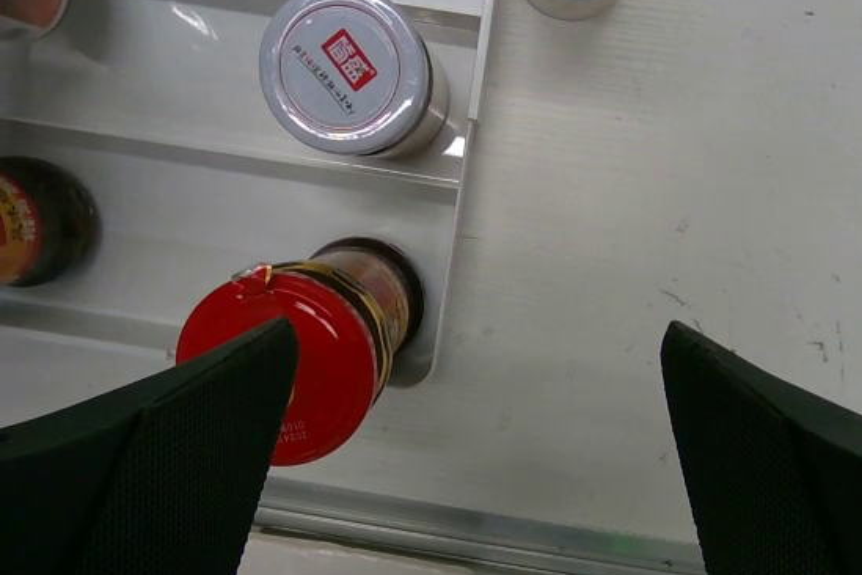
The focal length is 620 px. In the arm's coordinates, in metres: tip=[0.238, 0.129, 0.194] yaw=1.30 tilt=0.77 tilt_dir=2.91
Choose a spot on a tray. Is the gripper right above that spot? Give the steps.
Tray: at (142, 98)
Spot straight below the gripper: (503, 256)
Gap right in the picture ≈ -0.191 m
Gap up in the picture ≈ 0.083 m
Picture right, in the arm's axes = (cos(yaw), sin(yaw)) = (cos(1.30), sin(1.30)) = (0.267, 0.964)
Picture up, in the arm's axes = (-sin(yaw), cos(yaw)) = (-0.964, 0.267)
Move = gap right · picture right + gap up · picture up = -0.191 · (0.267, 0.964) + 0.083 · (-0.964, 0.267) = (-0.131, -0.162) m
New position = tip + move = (0.238, 0.129) + (-0.131, -0.162) = (0.107, -0.033) m
Length of the move = √((-0.131)² + (-0.162)²) = 0.208 m
Lined up (within 0.02 m)? 0.208 ≥ 0.02, so no
